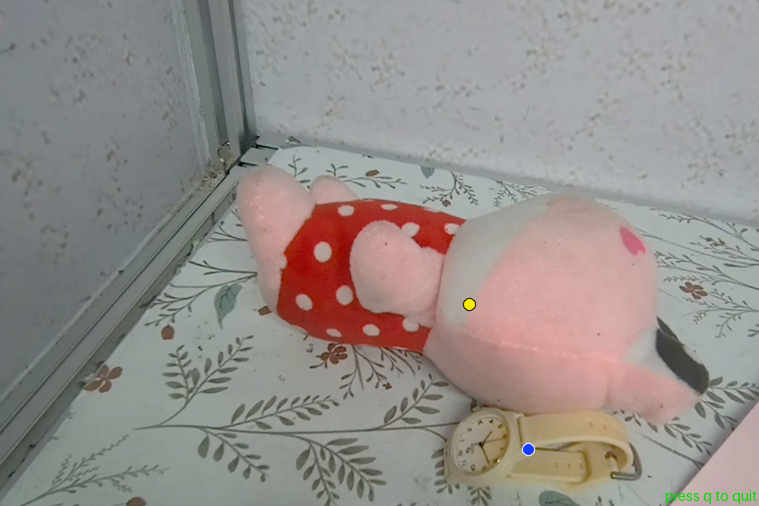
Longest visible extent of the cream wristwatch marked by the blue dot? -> About 7.7 cm
